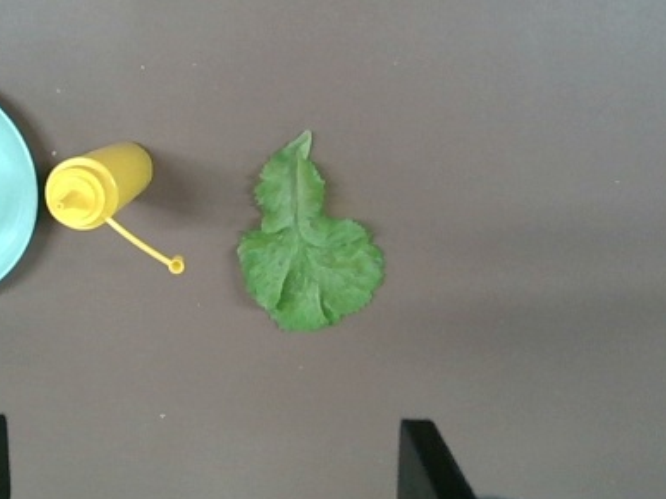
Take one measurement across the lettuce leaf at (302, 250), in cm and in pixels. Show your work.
Actual size ~ 14.2 cm
Opposite edges: (258, 177), (342, 318)
Apparent size = sqrt((342 - 258)**2 + (318 - 177)**2) = 164 px
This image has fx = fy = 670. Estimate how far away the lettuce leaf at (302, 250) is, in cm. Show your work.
Depth = focal length * actual size / apparent size = 670 * 14.2 / 164 = 58.0 cm
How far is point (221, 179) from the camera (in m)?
0.566
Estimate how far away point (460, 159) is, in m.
0.556
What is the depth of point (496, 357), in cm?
58.4
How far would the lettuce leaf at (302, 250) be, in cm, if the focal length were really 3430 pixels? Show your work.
Depth = focal length * actual size / apparent size = 3430 * 14.2 / 164 = 297.0 cm
